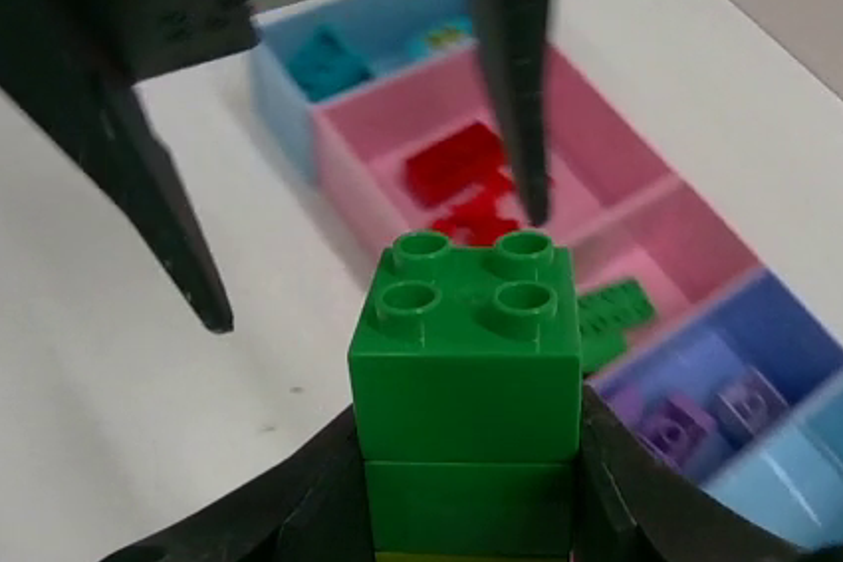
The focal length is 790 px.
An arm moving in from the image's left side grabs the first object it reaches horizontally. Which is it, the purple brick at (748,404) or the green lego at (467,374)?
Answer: the green lego
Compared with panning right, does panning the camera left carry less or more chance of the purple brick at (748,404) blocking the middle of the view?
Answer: less
